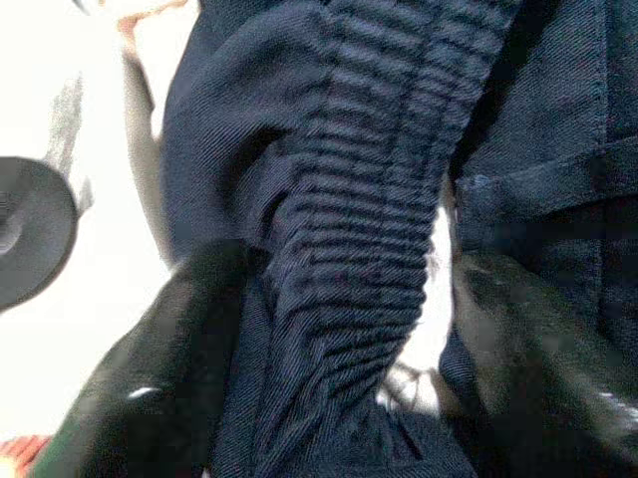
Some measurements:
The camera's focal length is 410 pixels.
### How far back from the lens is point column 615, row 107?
8.0 cm

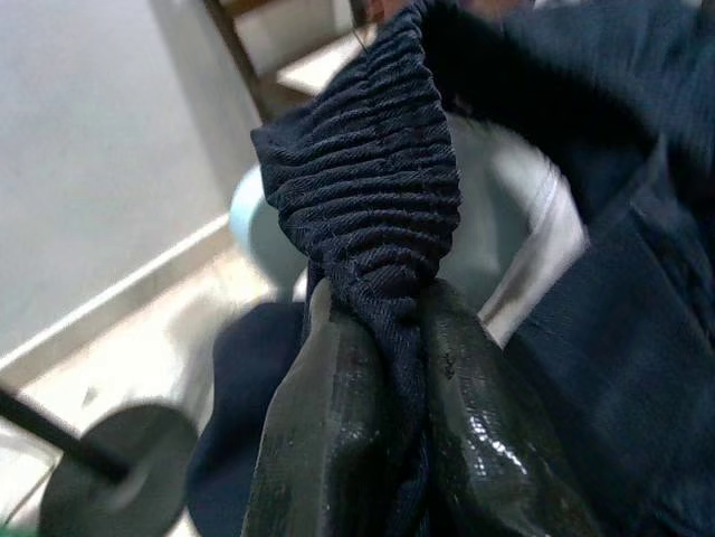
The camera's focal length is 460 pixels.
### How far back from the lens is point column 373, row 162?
9.3 cm

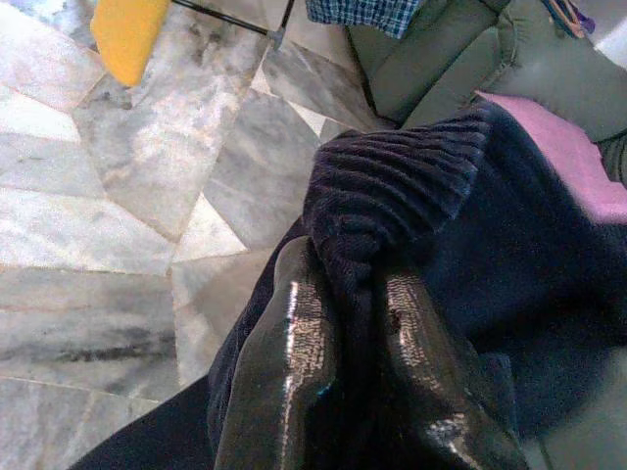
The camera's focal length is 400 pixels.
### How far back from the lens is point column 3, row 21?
83.5 cm

